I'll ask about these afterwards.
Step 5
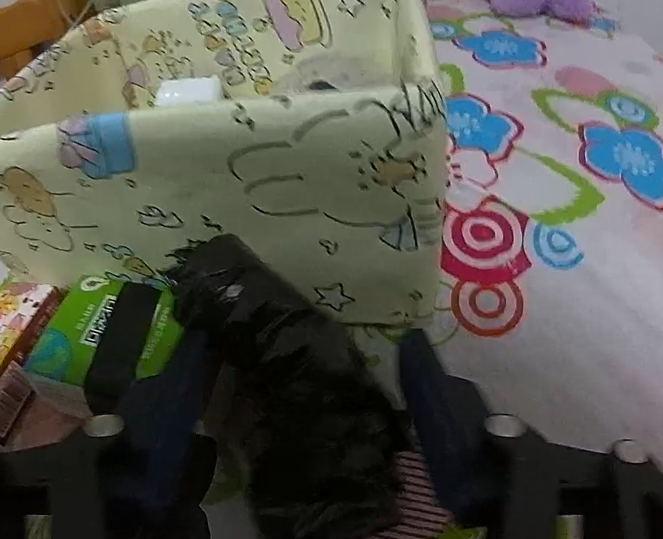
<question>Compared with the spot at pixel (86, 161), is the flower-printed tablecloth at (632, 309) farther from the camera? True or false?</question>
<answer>true</answer>
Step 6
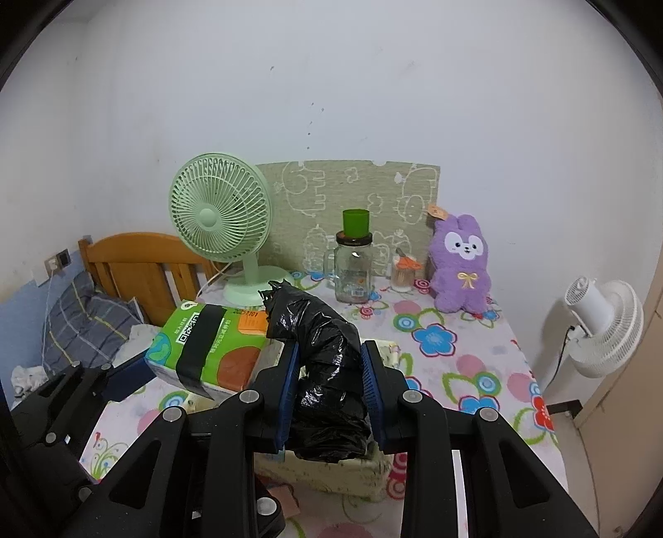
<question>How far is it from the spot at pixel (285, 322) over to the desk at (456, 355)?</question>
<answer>36.0cm</answer>
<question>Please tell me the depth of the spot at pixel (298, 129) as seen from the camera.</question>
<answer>51.2cm</answer>
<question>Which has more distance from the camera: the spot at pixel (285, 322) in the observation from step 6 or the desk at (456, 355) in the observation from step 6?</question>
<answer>the desk at (456, 355) in the observation from step 6</answer>
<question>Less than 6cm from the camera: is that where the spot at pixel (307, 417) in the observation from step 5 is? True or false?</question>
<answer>false</answer>
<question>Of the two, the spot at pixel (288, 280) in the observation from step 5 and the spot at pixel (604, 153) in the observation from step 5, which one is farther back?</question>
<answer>the spot at pixel (604, 153) in the observation from step 5</answer>
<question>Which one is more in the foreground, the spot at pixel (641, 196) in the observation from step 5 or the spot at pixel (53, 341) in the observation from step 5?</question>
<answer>the spot at pixel (53, 341) in the observation from step 5</answer>
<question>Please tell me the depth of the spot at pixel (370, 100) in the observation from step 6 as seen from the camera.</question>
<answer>45.2cm</answer>
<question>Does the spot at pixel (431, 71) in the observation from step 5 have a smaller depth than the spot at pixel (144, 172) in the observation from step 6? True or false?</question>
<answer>true</answer>
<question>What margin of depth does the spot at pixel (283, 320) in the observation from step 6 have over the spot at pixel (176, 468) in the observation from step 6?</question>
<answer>7.4cm</answer>
